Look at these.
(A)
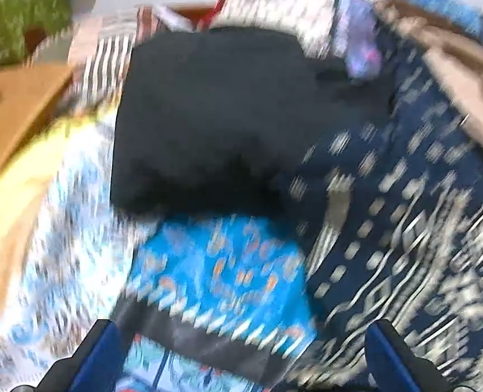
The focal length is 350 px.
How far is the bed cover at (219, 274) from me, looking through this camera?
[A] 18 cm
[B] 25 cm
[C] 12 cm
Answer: B
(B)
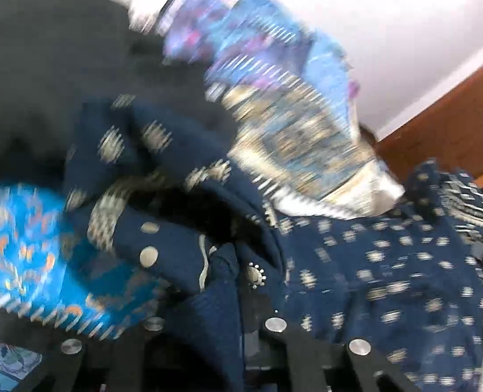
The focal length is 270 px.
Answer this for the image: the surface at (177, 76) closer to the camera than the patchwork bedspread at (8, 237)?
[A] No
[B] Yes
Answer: A
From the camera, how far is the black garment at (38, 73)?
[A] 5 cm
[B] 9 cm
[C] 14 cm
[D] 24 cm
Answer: C
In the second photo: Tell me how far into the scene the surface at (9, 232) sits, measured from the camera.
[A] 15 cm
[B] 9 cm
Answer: A
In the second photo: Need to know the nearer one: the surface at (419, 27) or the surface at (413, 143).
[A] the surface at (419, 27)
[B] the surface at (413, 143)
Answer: A
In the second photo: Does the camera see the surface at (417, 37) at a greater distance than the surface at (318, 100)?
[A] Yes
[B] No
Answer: A
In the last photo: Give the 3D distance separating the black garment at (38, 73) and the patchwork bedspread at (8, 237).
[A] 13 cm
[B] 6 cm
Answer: A
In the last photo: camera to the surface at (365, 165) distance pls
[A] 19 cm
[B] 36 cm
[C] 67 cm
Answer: B
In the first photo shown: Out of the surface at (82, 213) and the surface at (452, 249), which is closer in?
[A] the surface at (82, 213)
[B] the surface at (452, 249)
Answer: B
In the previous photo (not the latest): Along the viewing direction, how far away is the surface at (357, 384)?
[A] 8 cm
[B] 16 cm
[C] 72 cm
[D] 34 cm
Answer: B
